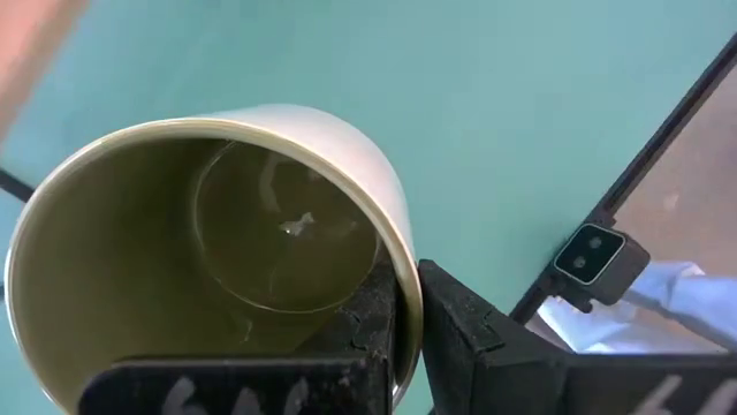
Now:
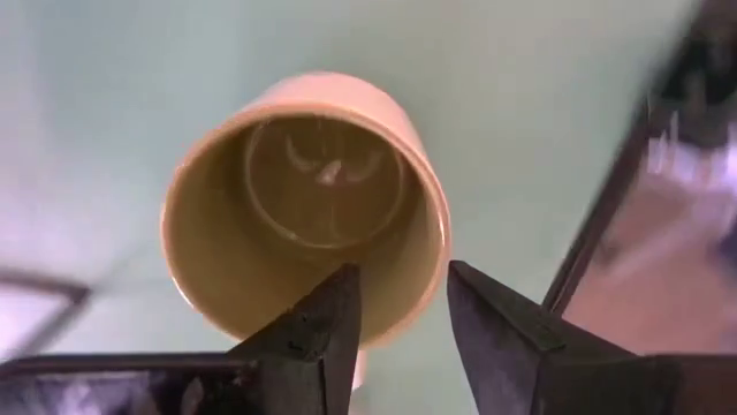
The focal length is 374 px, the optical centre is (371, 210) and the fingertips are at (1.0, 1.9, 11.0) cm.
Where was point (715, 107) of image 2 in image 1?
[586, 285]
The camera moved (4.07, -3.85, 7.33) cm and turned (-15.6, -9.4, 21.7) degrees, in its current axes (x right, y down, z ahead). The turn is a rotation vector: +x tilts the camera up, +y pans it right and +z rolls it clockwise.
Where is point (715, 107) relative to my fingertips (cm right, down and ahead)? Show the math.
Match in image 1: (586, 285)
Lens distortion: small
With the camera's turn undone = (586, 285) rotated by (15.6, 9.4, -21.7) degrees = (674, 78)
Disparity in x = 674 - 715 = -41 px
Pixels from centre = 674 - 371 = 303 px
Depth = (focal length · move right - pixels from centre · move ahead) / disparity = (374 · 4.07 - 303 · 7.33) / (-41) = (1522.18 - 2220.99) / (-41) = -698.81 / (-41) = 17.0 cm
Right of the camera ≈ 15.8 cm
Down from the camera ≈ -4.8 cm
Offset = (right, down, depth) - fingertips = (15.8, -4.8, 17.0) - (1.0, 1.9, 11.0) = (14.8, -6.7, 6.0) cm
If I closed now, would that point be between the fingertips? no
